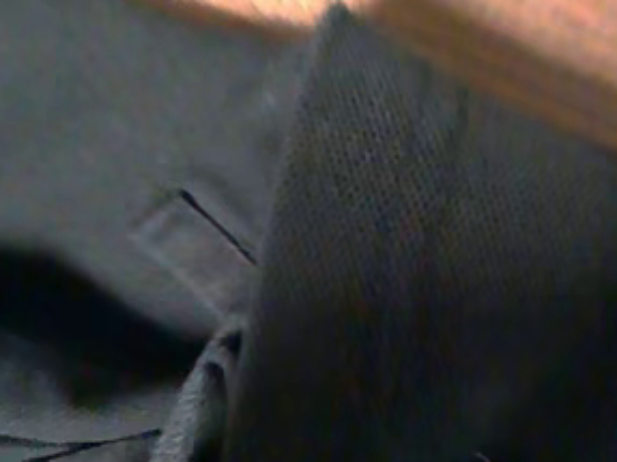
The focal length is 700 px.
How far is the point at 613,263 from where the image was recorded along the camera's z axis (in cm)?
10.4

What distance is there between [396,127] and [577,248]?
0.03 m

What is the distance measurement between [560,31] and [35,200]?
0.09 meters

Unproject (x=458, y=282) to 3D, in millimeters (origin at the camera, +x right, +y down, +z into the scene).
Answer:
(22, 8, 100)

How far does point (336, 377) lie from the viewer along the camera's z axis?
0.321ft

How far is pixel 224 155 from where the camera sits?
0.11 meters

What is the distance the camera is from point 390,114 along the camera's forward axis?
0.10 m

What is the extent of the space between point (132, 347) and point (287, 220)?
35mm

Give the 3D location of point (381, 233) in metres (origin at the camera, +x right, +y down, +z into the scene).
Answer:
(0.010, 0.000, 0.098)

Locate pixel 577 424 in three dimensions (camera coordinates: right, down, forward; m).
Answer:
(0.041, 0.030, 0.104)

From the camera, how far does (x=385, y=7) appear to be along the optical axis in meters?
0.11

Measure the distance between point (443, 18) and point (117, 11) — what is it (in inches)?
2.06

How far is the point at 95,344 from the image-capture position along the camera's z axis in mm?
111

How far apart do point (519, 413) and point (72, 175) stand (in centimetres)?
7.9

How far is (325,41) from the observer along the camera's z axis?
0.10m

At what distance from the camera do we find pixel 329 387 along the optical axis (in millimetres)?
98

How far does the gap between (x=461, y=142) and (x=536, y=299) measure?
26 mm

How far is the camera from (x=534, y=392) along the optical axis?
10.4 cm
